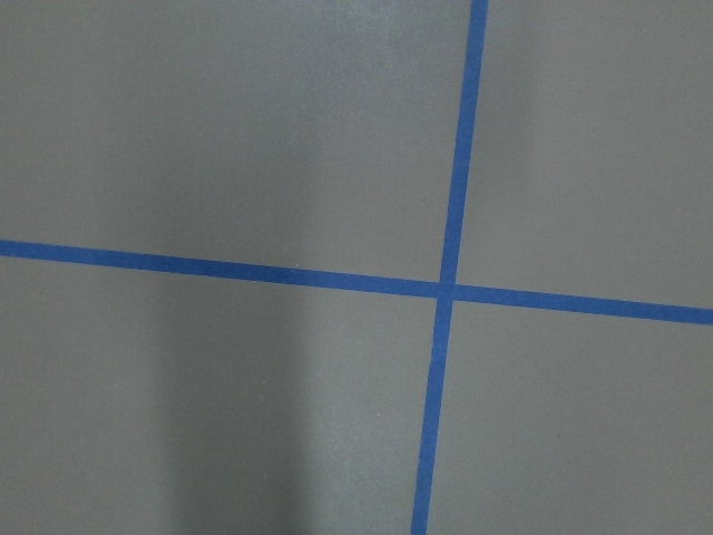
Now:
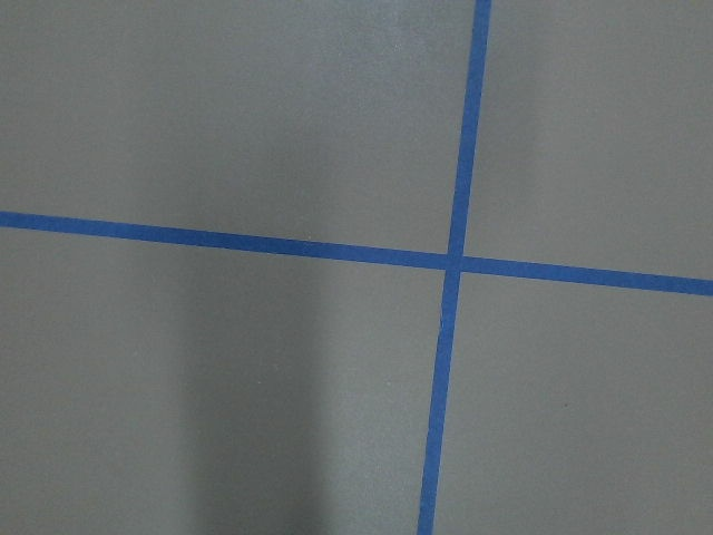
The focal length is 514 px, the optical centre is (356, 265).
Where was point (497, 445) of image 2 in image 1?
[489, 476]
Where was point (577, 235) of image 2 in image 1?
[572, 263]
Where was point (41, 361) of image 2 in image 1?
[16, 393]
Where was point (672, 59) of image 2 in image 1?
[671, 81]
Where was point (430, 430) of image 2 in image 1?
[421, 462]
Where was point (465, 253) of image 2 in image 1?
[457, 281]
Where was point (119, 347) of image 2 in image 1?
[98, 378]
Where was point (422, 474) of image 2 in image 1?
[413, 506]
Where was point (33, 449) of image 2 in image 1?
[9, 483]
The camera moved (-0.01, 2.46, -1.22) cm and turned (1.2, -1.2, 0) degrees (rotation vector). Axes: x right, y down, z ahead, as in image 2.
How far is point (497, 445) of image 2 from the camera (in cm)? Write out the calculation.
Same point in image 1: (489, 476)
Lens distortion: small
With the camera's turn undone = (489, 476) rotated by (-1.2, 1.2, 0) degrees = (502, 490)
Disparity in y = 490 - 445 = 45 px
Pixels from centre = 490 - 265 = 225 px
Depth = (focal length * move down - pixels from centre * move ahead) / disparity = (514 * 2.46 - 225 * (-1.22)) / 45 = (1264.44 - (-274.5)) / 45 = 1538.94 / 45 = 34.2 cm
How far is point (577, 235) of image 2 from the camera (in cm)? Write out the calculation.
Same point in image 1: (572, 263)
Lens distortion: small
With the camera's turn undone = (572, 263) rotated by (-1.2, 1.2, 0) degrees = (585, 274)
Disparity in y = 274 - 235 = 39 px
Pixels from centre = 274 - 265 = 9 px
Depth = (focal length * move down - pixels from centre * move ahead) / disparity = (514 * 2.46 - 9 * (-1.22)) / 39 = (1264.44 - (-10.98)) / 39 = 1275.42 / 39 = 32.7 cm
